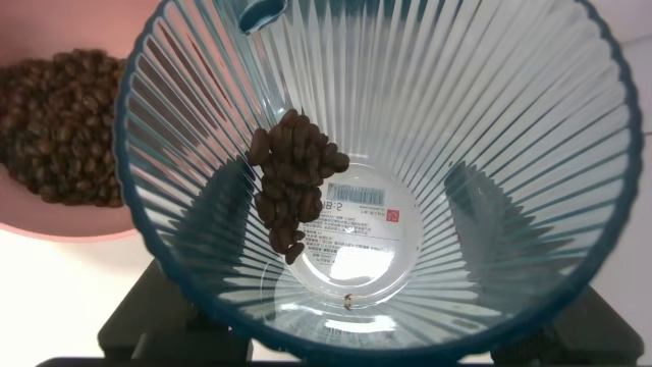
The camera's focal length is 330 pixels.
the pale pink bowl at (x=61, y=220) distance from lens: 18.1 cm.
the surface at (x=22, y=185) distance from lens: 19.1 cm.
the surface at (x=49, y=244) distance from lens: 22.3 cm.
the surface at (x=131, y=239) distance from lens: 24.4 cm.
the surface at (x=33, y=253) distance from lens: 21.9 cm.
